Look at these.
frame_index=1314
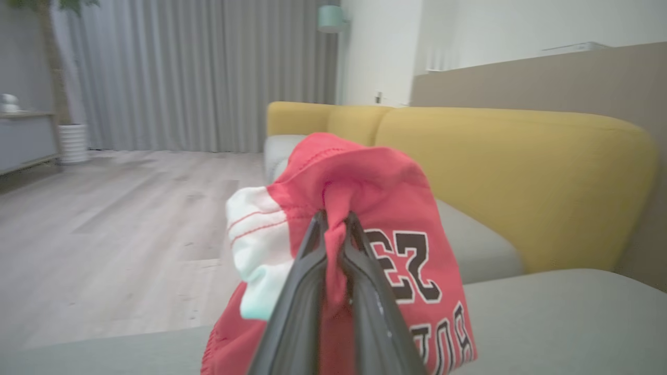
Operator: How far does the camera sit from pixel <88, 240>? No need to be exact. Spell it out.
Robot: one hundred fourteen centimetres
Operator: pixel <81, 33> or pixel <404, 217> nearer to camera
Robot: pixel <404, 217>
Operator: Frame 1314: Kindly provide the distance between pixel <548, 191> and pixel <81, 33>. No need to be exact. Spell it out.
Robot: four hundred sixteen centimetres
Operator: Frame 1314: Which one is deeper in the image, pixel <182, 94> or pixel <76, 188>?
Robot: pixel <182, 94>
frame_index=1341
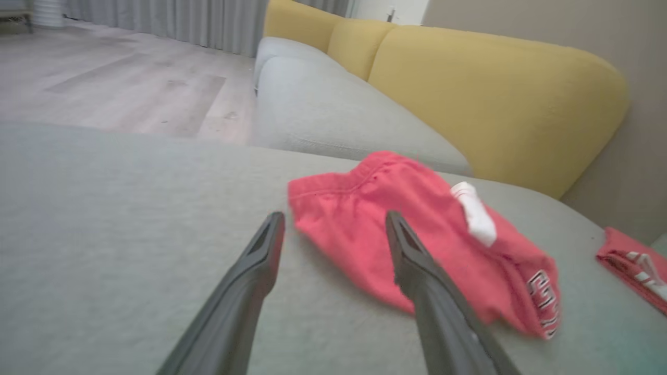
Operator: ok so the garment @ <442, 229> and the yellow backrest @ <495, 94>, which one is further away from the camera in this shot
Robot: the yellow backrest
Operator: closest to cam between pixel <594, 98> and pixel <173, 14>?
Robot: pixel <594, 98>
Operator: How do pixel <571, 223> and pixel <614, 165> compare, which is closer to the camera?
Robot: pixel <571, 223>
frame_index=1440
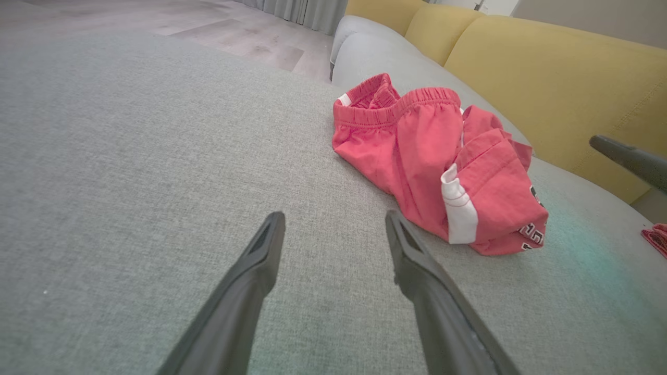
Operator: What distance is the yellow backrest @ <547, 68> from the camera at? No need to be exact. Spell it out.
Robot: eighty centimetres
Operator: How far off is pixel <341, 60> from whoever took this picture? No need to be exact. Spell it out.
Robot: one hundred fifteen centimetres
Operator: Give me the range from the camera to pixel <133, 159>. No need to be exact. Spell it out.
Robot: sixteen centimetres
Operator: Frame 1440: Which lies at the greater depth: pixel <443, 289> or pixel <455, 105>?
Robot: pixel <455, 105>
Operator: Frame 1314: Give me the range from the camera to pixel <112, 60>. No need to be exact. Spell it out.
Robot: two hundred seventy-one centimetres
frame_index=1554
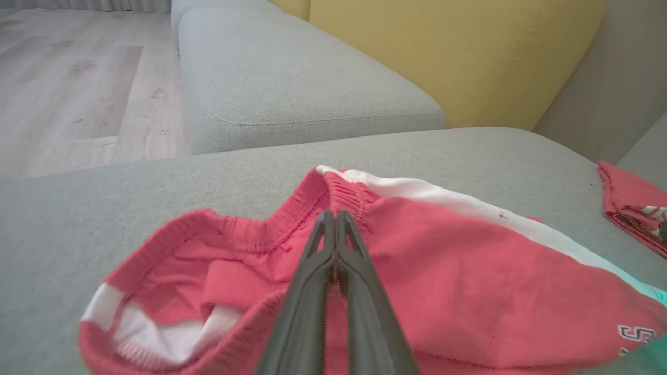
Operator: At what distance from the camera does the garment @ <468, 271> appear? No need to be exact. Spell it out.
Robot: fifteen centimetres
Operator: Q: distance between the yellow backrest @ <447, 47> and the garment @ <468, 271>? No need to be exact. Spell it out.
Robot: sixty-eight centimetres
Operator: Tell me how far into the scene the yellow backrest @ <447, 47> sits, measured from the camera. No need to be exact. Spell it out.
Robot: sixty-three centimetres
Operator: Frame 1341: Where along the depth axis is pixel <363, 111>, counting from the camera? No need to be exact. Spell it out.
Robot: sixty-nine centimetres
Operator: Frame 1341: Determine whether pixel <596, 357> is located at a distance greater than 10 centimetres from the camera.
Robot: yes
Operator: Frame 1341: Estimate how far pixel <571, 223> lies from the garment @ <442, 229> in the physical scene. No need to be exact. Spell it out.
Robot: thirty-nine centimetres
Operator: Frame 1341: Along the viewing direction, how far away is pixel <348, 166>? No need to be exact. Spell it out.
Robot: thirty-seven centimetres
